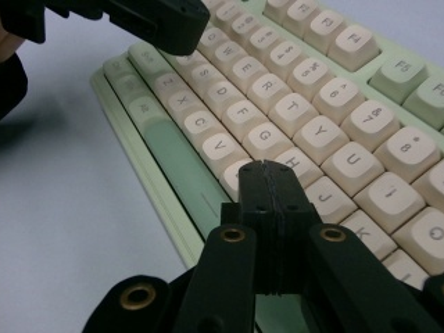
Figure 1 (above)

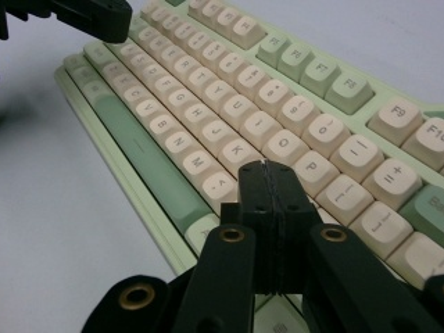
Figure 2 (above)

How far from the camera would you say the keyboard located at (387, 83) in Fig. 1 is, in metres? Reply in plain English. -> Somewhere near 0.128 m.
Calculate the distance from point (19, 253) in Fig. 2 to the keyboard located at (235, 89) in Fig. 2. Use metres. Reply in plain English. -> About 0.162 m apart.
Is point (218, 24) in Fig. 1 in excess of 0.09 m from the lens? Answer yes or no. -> yes
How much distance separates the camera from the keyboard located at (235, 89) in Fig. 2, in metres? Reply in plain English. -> Looks like 0.182 m.
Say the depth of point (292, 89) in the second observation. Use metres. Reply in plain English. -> About 0.167 m.
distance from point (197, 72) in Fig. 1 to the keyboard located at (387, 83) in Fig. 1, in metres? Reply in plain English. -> 0.096 m
